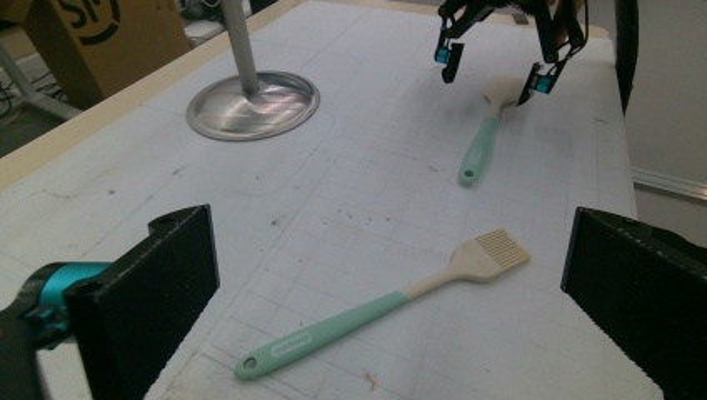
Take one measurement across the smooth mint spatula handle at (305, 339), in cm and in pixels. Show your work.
True size ≈ 11.0 cm
Endpoints: (236, 374), (401, 292)
Apparent size = √((401 − 236)² + (374 − 292)²) = 184 px
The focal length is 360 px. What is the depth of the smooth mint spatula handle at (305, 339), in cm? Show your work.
Depth = focal length × true size ÷ apparent size = 360 × 11.0 ÷ 184 = 21.5 cm
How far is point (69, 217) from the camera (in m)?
0.293
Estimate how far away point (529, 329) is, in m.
0.220
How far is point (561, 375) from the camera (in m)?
0.200
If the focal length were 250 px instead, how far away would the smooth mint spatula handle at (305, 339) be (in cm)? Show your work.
Depth = focal length × true size ÷ apparent size = 250 × 11.0 ÷ 184 = 14.9 cm
